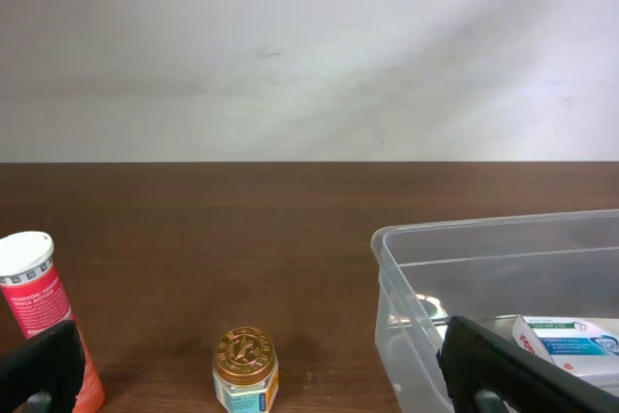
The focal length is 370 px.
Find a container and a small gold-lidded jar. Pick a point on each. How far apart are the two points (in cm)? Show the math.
Container: at (487, 270), depth ≈ 31.3 cm
Small gold-lidded jar: at (245, 359), depth ≈ 23.8 cm
Gap across the image ≈ 20.6 cm
Depth gap = 31.3 − 23.8 = 7.5 cm
Distance = √(gap across the image² + depth gap²) = √(20.6² + 7.5²) = 21.9 cm
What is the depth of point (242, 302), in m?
0.353
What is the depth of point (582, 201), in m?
0.495
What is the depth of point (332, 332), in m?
0.319
